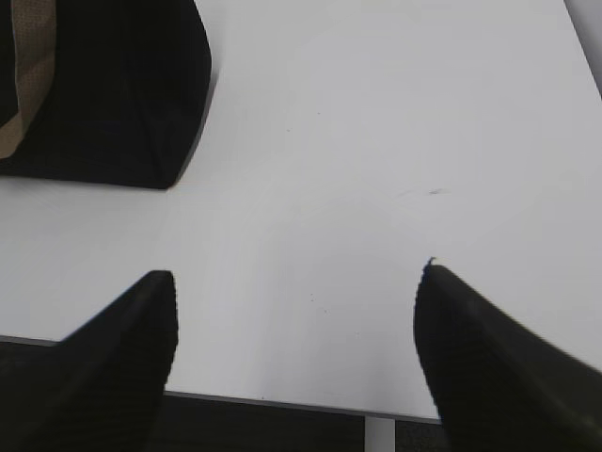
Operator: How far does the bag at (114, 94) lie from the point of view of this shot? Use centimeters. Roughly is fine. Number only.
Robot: 33
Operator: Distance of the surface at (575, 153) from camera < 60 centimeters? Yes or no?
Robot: Yes.
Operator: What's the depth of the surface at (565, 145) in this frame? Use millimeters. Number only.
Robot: 429
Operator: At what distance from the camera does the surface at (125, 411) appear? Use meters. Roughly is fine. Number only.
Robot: 0.09
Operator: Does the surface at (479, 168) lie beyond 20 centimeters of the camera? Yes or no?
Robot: Yes.
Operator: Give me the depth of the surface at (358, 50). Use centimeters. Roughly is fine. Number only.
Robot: 49
